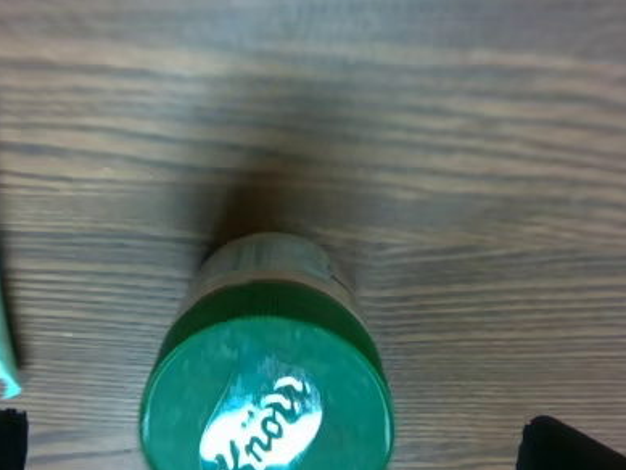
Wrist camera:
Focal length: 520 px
How far away from the fingertips is the green container at [269, 404]? roughly 2.8 cm
